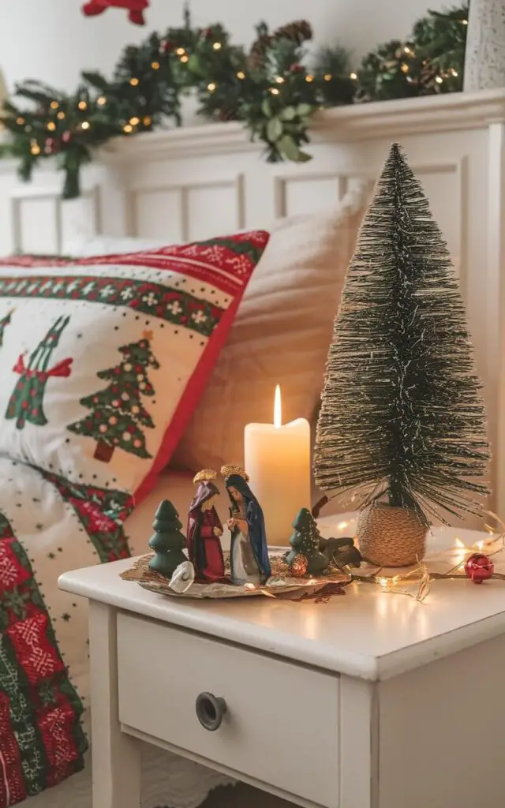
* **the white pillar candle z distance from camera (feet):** 5.4
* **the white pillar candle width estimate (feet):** 0.2
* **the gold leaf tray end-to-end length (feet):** 0.7
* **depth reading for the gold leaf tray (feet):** 5.0
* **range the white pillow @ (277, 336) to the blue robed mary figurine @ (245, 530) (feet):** 2.1
